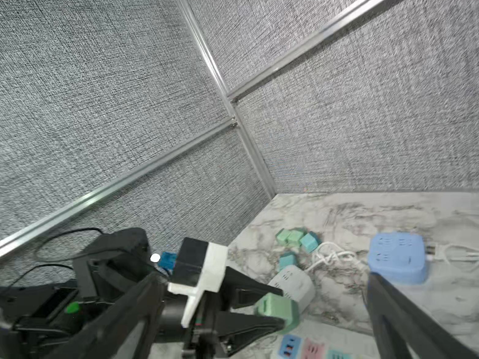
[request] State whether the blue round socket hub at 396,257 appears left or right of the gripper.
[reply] I'd say right.
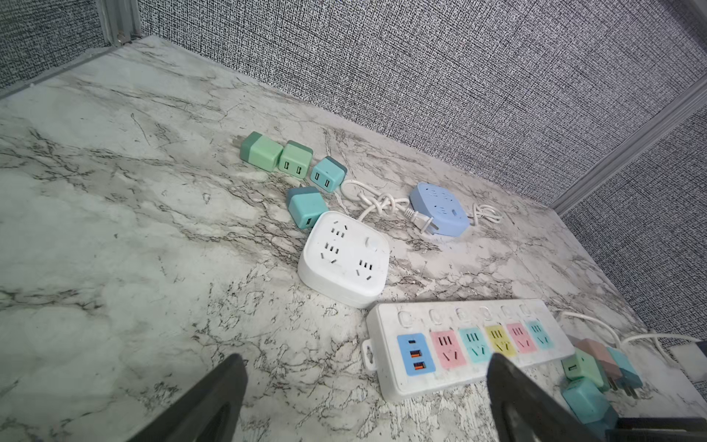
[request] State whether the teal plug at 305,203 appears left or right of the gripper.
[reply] I'd say left.
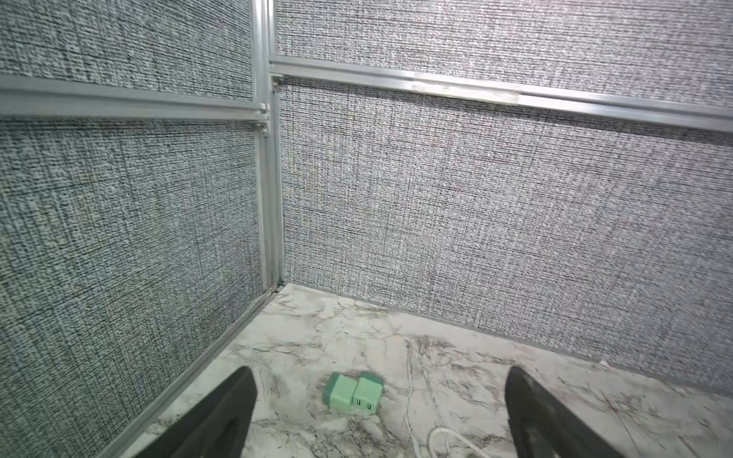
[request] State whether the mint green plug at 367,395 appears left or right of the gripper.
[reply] I'd say left.
